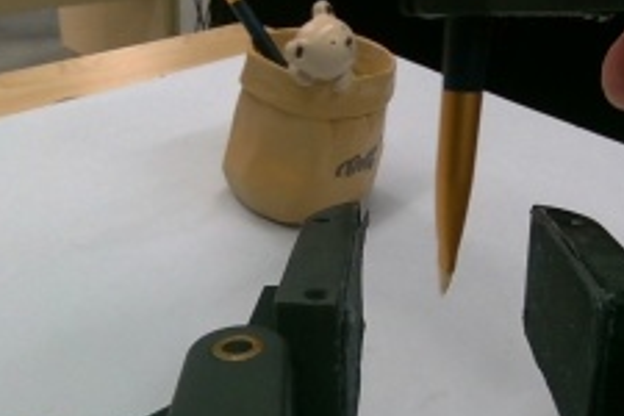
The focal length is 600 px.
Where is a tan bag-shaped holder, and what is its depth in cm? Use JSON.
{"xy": [300, 159], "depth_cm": 28.4}
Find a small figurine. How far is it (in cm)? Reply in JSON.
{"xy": [323, 48], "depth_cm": 25.0}
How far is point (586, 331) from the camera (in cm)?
8.0
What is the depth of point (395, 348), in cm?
25.1
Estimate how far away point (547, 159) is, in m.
0.42
